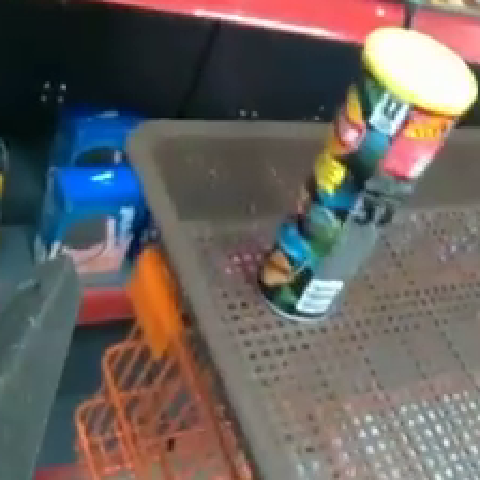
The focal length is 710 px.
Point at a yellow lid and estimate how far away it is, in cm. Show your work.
Position in the image: (414, 63)
Edge pixels: (364, 43), (473, 97)
Apparent size = √((473 − 364)² + (97 − 43)²) = 122 px
Physical size ≈ 7.1 cm
Distance = focal length × physical size / apparent size = 710 × 7.1 / 122 = 41.3 cm
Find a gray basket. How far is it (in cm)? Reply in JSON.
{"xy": [446, 416], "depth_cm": 53.8}
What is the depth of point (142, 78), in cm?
93.3
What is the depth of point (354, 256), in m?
0.490
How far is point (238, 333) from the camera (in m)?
0.507
